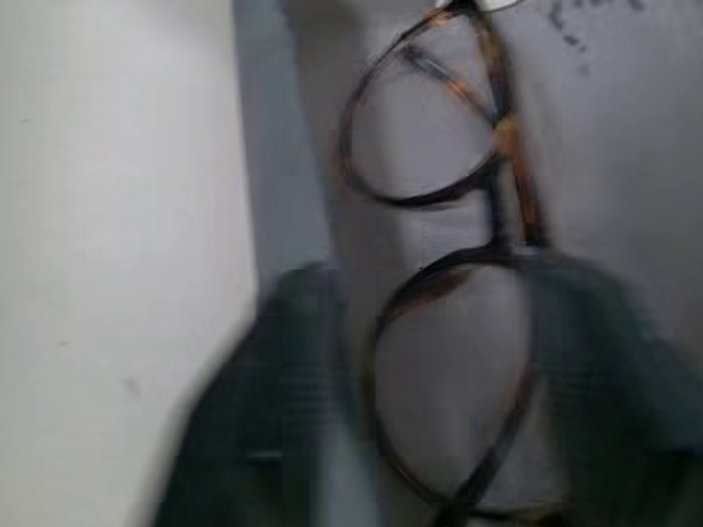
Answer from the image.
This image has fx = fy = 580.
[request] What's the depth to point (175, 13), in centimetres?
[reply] about 16.4 cm
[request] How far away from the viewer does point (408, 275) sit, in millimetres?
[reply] about 142 mm
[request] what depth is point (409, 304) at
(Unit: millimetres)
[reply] about 139 mm
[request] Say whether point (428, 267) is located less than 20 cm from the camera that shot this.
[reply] yes
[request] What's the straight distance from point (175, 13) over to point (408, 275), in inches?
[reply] about 4.0 in
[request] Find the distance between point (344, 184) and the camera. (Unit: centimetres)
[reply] about 15.2 cm
